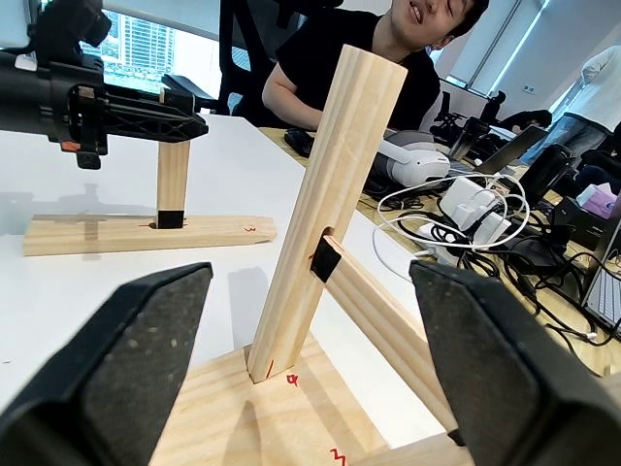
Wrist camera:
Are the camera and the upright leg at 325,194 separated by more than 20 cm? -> Nope.
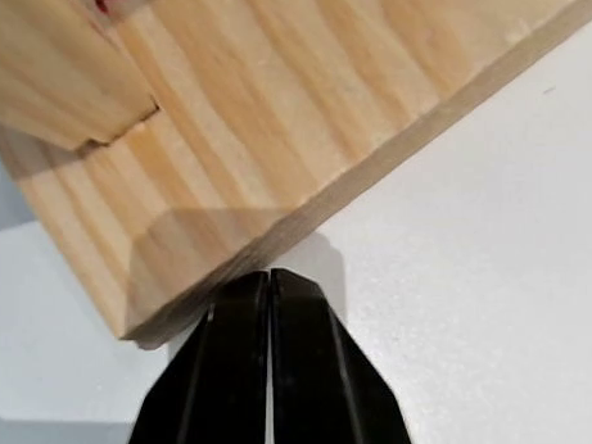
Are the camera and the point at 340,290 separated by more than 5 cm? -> Yep.
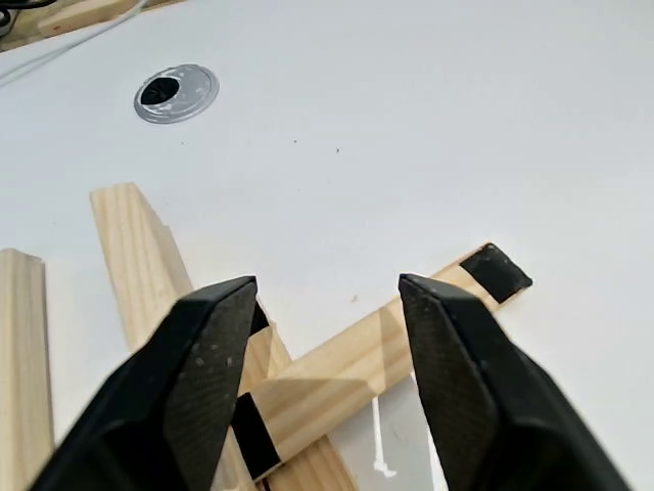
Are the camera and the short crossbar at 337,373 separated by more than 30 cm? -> Nope.
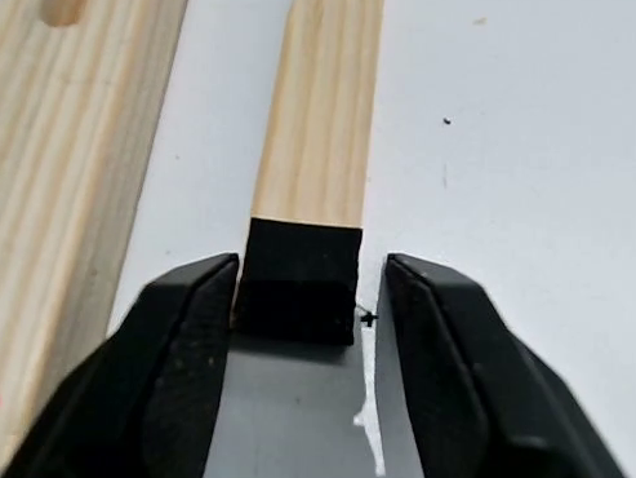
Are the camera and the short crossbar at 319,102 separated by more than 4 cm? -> Yep.
